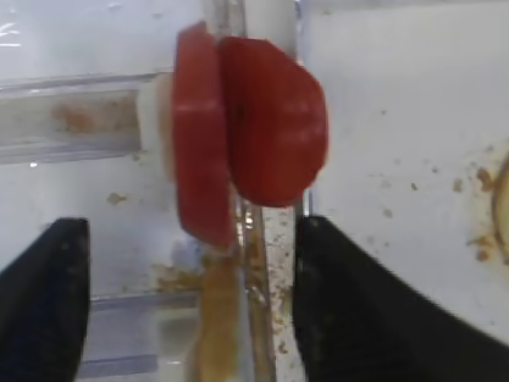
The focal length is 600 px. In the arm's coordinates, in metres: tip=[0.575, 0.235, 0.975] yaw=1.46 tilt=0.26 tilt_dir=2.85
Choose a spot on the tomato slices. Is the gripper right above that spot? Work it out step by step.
Tomato slices: at (248, 132)
Where the gripper would land: (178, 178)
Error right in the picture ≈ 0.025 m
Error up in the picture ≈ 0.014 m
Picture right, in the arm's axes = (cos(yaw), sin(yaw)) = (cos(1.46), sin(1.46)) = (0.111, 0.994)
Picture up, in the arm's axes = (-sin(yaw), cos(yaw)) = (-0.994, 0.111)
Move = error right * picture right + error up * picture up = 0.025 * (0.111, 0.994) + 0.014 * (-0.994, 0.111) = (-0.011, 0.026) m
Target = tip + move = (0.575, 0.235) + (-0.011, 0.026) = (0.564, 0.261) m
Length of the move = sqrt((-0.011)^2 + 0.026^2) = 0.028 m
Lined up (within 0.02 m)? 0.028 >= 0.02, so no
